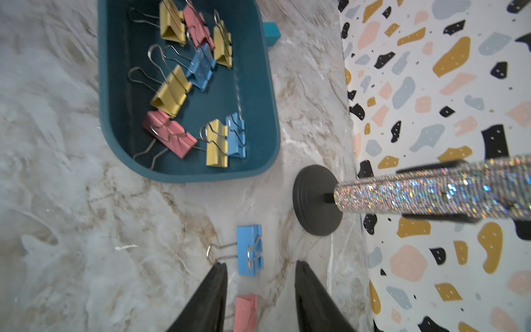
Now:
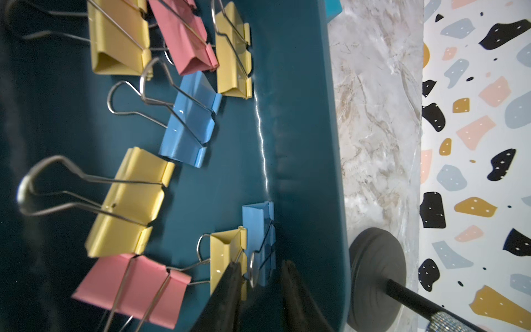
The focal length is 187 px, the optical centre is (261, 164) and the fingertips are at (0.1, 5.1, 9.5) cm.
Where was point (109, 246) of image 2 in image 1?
[160, 102]
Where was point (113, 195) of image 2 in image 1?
[161, 89]
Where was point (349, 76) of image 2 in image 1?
[292, 73]
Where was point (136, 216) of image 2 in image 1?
[173, 98]
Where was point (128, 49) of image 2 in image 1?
[177, 29]
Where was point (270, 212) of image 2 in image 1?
[242, 125]
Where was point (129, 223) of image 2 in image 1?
[170, 98]
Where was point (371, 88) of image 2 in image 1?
[308, 83]
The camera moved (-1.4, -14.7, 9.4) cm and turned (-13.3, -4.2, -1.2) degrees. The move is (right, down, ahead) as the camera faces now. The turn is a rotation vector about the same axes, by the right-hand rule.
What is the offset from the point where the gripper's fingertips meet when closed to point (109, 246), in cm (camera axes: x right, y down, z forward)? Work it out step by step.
In image 1: (160, 102)
Lens distortion: small
Corrected for the turn = (160, 102) rotated by (13.3, 4.2, 1.2) degrees = (169, 50)
Parallax in y = 50 - 246 = -196 px
Pixels from centre = 50 - 164 = -114 px
Depth = (focal length * move down - pixels from centre * move ahead) / parallax = (187 * (-14.7) - (-114) * 9.4) / (-196) = (-2748.9 - (-1071.6)) / (-196) = -1677.3 / (-196) = 8.6 cm
Right of the camera: about -7.0 cm
Down from the camera: about 3.5 cm
Offset = (right, down, depth) - fingertips = (-7.0, 3.5, 8.6) - (0.1, 5.1, 9.5) = (-7.1, -1.6, -0.9) cm
Is that point where the fingertips would close? no
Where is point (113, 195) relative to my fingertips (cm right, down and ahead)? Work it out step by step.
In image 1: (161, 89)
Lens distortion: small, but non-square pixels can throw off triangulation
Estimated depth: about 9.2 cm
Right of the camera = (x - centre x) * depth / focal length = (113 - 261) * 9.2 / 187 = -7.3 cm
Down from the camera = (y - centre y) * depth / focal length = (195 - 164) * 9.2 / 187 = 1.5 cm
Offset = (right, down, depth) - fingertips = (-7.3, 1.5, 9.2) - (0.1, 5.1, 9.5) = (-7.4, -3.6, -0.3) cm
Is that point where the fingertips would close? no
